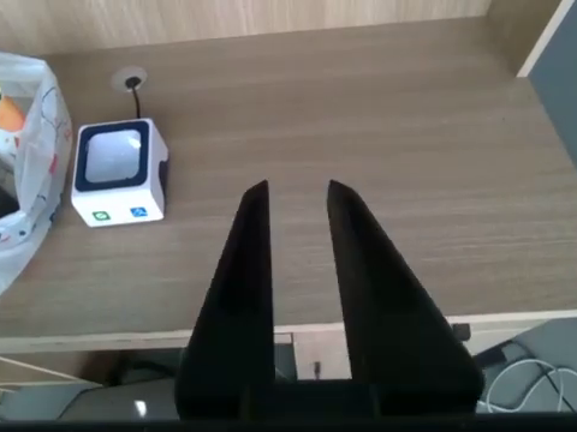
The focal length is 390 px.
Estimate depth: the point at (100, 48).
a) 48 inches
b) 68 inches
c) 24 inches
d) 34 inches
Answer: c
camera to the point at (207, 148) distance pls
a) 20 inches
b) 12 inches
Answer: a
What distance separates the point at (85, 179) from the camera?
a) 17 inches
b) 34 inches
c) 4 inches
d) 8 inches
Answer: a
How far away does the point at (24, 43) sit from the point where this was shot?
a) 98 inches
b) 24 inches
c) 48 inches
Answer: b
Tell me the distance from the viewpoint to the point at (311, 133).
a) 4 inches
b) 12 inches
c) 20 inches
d) 7 inches
Answer: c
depth from camera for the point at (141, 166)
a) 9 inches
b) 58 inches
c) 31 inches
d) 17 inches
Answer: d
